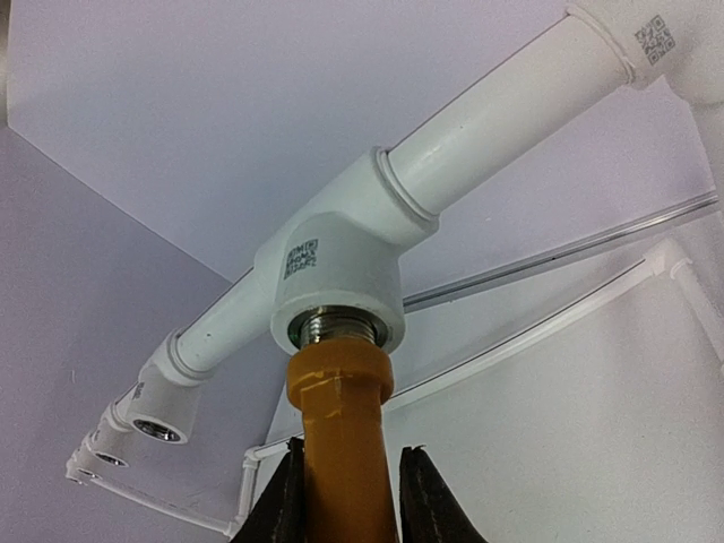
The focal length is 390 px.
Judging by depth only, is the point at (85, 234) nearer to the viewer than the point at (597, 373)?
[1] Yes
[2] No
2
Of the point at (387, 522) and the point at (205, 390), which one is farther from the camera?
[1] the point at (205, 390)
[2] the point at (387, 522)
1
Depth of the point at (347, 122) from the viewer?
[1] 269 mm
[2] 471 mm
2
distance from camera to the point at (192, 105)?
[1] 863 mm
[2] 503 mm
2
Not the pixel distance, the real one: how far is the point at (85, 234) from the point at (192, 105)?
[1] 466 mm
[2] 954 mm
1
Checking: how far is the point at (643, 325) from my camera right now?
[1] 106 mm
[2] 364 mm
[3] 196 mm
2
